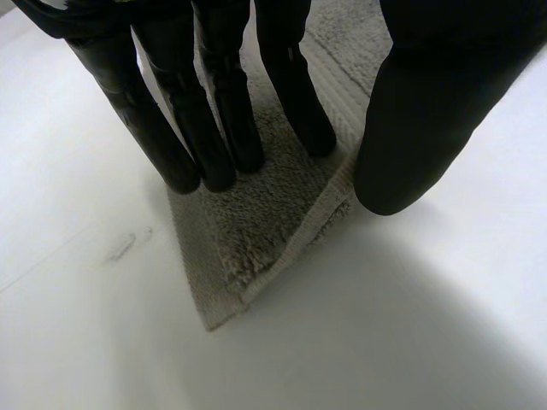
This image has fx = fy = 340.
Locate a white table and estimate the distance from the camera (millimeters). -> x=78, y=308, 141 mm
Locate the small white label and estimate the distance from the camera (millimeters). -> no small white label visible
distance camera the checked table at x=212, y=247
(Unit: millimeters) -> checked table not visible
